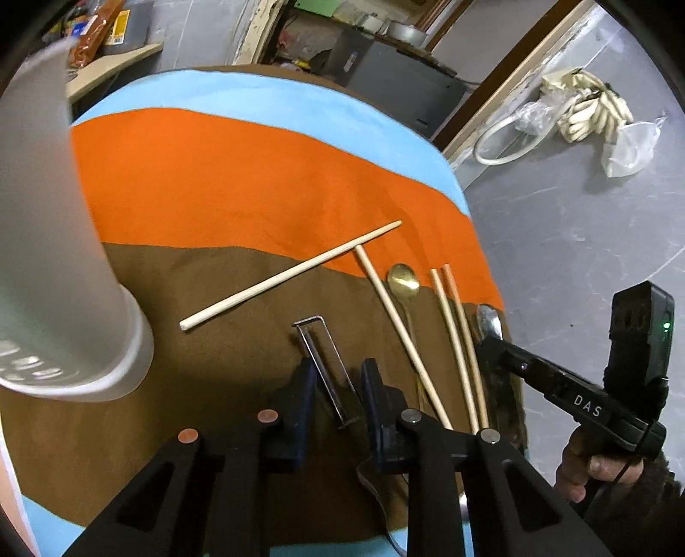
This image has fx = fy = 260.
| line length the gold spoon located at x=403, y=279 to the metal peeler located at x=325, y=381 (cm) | 9.2 |
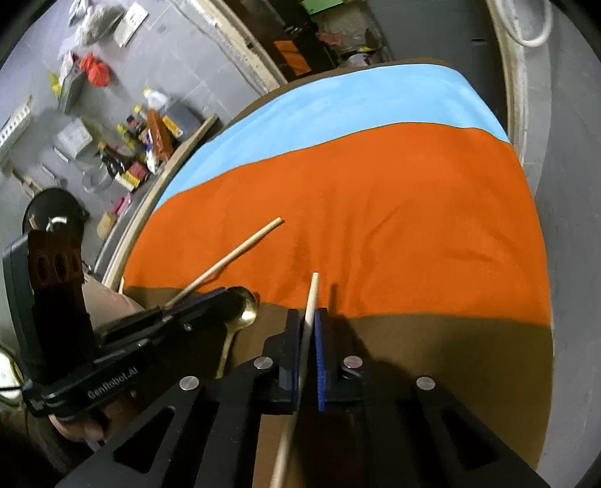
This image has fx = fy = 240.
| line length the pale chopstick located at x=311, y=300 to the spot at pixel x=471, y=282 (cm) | 8.1 |
